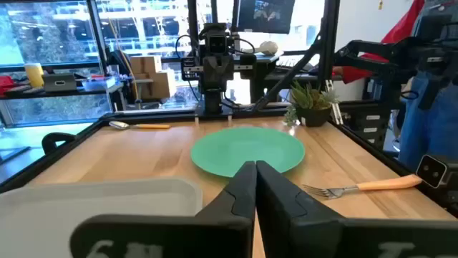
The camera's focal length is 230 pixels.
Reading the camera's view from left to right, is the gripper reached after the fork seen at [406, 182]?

No.

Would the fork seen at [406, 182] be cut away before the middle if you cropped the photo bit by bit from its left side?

No.

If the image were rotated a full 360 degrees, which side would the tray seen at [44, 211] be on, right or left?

Left.

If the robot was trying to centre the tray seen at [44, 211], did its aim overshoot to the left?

No.

